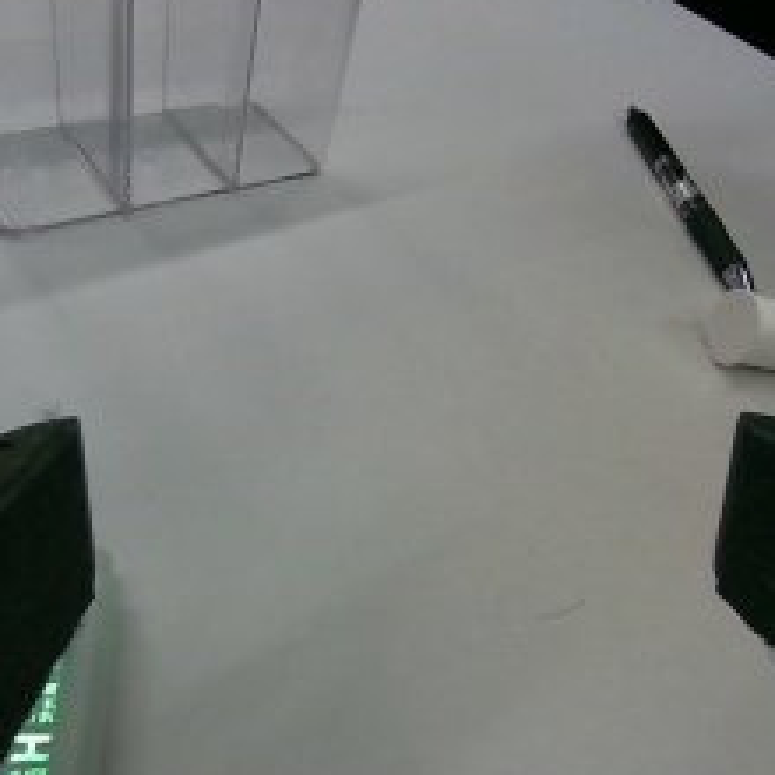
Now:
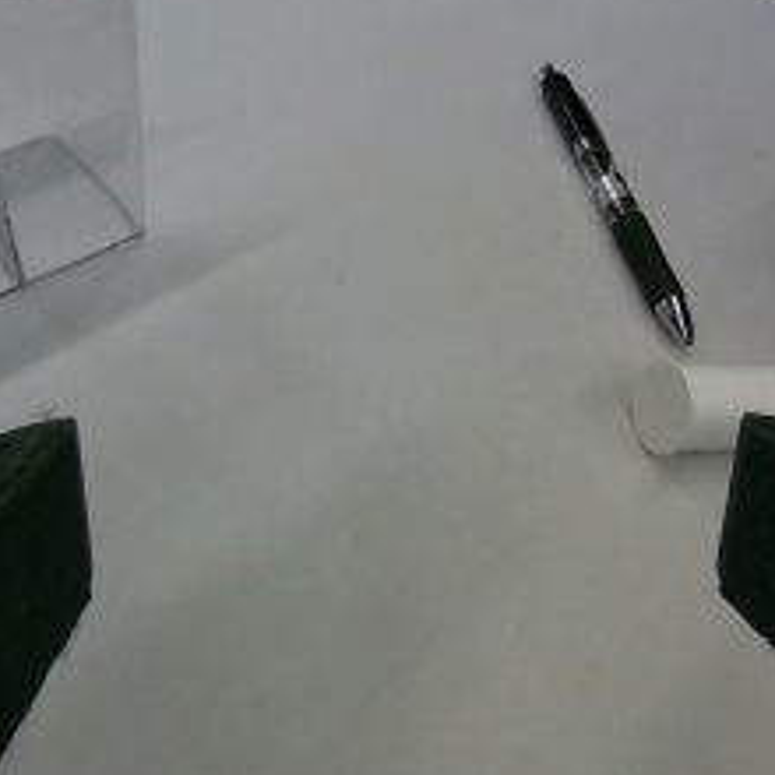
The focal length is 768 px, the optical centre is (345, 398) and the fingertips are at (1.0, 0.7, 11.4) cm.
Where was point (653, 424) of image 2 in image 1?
[724, 344]
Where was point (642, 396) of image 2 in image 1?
[715, 327]
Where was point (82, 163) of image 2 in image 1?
[276, 124]
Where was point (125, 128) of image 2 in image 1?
[322, 102]
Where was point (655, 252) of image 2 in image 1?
[722, 234]
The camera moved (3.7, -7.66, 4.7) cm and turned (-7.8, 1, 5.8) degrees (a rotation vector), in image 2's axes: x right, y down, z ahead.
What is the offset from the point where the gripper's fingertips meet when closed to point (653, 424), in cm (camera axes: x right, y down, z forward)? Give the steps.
Same point in image 1: (724, 344)
Lens distortion: small
Without the rotation = (724, 344) rotated by (7.8, -1, -5.8) degrees = (703, 200)
Shift in y = 200 - 424 = -224 px
Pixels from centre = 200 - 398 = -198 px
Depth = (focal length * move down - pixels from centre * move ahead) / shift = (768 * (-7.66) - (-198) * 4.7) / (-224) = (-5882.88 - (-930.6)) / (-224) = -4952.28 / (-224) = 22.1 cm
Right of the camera = (x - centre x) * depth / focal length = (653 - 345) * 22.1 / 768 = 8.9 cm
Down from the camera = (y - centre y) * depth / focal length = (424 - 398) * 22.1 / 768 = 0.7 cm
From the fingertips = (right, down, depth) - fingertips = (8.9, 0.7, 22.1) - (1.0, 0.7, 11.4) = (7.9, 0.0, 10.7) cm
Would the fingertips close on that exact spot? no
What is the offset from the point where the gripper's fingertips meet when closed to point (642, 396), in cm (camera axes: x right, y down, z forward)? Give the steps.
Same point in image 1: (715, 327)
Lens distortion: small
Without the rotation = (715, 327) rotated by (7.8, -1, -5.8) degrees = (693, 183)
Shift in y = 183 - 396 = -213 px
Pixels from centre = 183 - 398 = -215 px
Depth = (focal length * move down - pixels from centre * move ahead) / shift = (768 * (-7.66) - (-215) * 4.7) / (-213) = (-5882.88 - (-1010.5)) / (-213) = -4872.38 / (-213) = 22.9 cm
Right of the camera = (x - centre x) * depth / focal length = (642 - 345) * 22.9 / 768 = 8.9 cm
Down from the camera = (y - centre y) * depth / focal length = (396 - 398) * 22.9 / 768 = -0.1 cm
From the fingertips = (right, down, depth) - fingertips = (8.9, -0.1, 22.9) - (1.0, 0.7, 11.4) = (7.9, -0.8, 11.5) cm
Would the fingertips close on that exact spot? no
